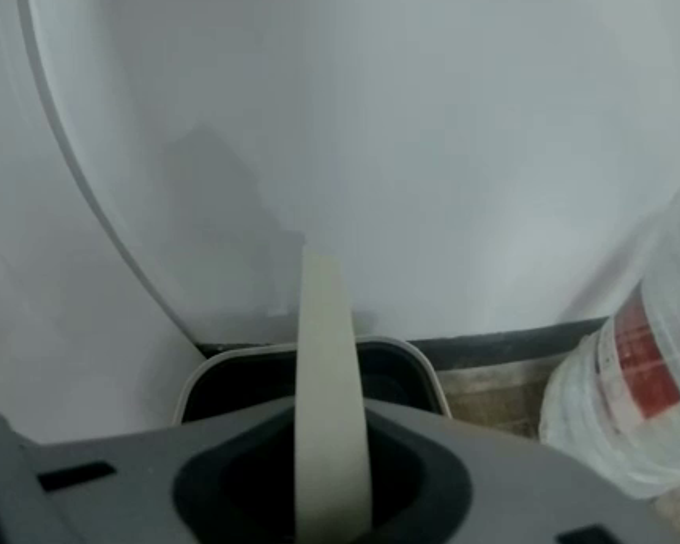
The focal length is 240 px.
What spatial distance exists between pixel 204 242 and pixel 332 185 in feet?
0.469

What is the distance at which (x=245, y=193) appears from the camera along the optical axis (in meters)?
0.189

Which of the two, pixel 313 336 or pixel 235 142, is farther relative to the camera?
pixel 235 142

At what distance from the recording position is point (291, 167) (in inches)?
6.94

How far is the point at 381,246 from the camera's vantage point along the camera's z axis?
0.226 meters

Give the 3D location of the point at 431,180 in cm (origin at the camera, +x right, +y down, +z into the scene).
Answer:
(7.4, -7.3, 18.1)

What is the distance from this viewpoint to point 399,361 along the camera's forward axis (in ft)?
0.777

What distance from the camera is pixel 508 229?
0.206 meters

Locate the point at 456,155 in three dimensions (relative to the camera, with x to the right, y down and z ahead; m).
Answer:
(0.091, -0.090, 0.166)

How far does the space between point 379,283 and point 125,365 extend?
32.2 cm

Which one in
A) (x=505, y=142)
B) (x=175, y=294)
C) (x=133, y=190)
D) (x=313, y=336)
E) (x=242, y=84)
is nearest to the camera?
(x=313, y=336)

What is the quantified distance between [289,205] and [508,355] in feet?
1.367

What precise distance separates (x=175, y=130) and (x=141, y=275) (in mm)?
202

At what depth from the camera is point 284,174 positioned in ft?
0.589

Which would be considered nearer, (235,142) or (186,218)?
(235,142)

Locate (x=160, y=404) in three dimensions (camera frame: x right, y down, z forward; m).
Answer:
(-0.255, 0.190, 0.260)

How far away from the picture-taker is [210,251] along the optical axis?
9.08 inches

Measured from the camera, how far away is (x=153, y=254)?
231 mm

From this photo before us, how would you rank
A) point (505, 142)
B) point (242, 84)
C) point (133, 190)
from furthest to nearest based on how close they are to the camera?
point (133, 190) → point (505, 142) → point (242, 84)

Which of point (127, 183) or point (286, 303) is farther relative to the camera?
point (286, 303)

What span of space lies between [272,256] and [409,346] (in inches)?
6.55

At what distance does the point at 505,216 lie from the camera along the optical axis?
0.649 ft

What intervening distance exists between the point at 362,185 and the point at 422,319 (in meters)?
0.193
